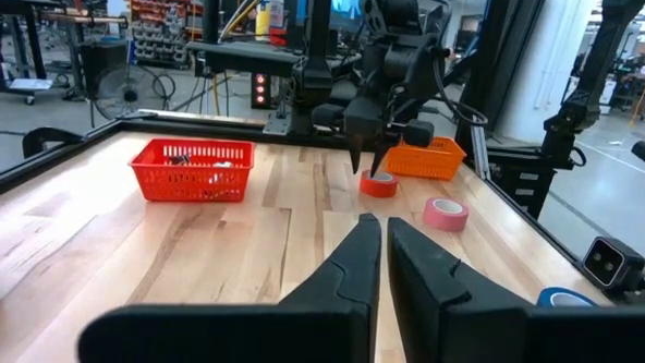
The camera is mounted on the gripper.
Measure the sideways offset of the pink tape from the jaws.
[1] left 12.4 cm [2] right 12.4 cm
2
